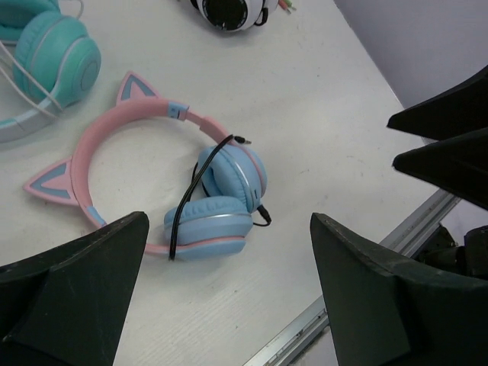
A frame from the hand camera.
Is the separation between the over-ear headphones located at (231, 15) and the tool tip below 60 centimetres? (Y/N)
Y

would 20 centimetres of forward travel leave the gripper short of the pink headband
(Y/N)
N

If the gripper were to line up with the pink headband, would it shift left or right?
left

